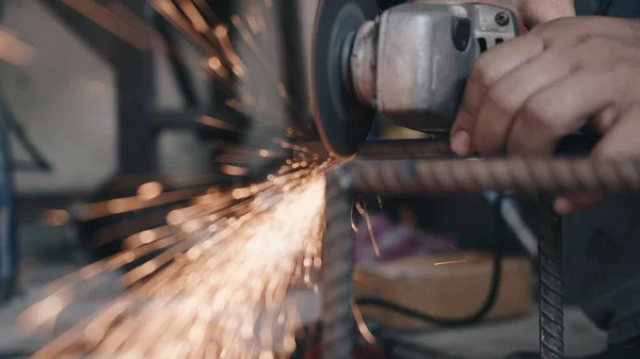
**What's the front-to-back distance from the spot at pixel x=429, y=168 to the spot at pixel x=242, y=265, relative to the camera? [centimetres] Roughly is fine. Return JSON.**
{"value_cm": 43}

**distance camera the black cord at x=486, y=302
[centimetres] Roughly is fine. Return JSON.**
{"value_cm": 114}

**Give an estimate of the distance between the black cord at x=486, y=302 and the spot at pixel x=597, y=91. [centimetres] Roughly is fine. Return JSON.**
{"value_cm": 52}

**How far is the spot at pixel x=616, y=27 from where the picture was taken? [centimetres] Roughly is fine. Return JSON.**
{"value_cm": 71}

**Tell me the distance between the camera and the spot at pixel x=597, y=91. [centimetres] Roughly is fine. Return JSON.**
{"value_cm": 66}

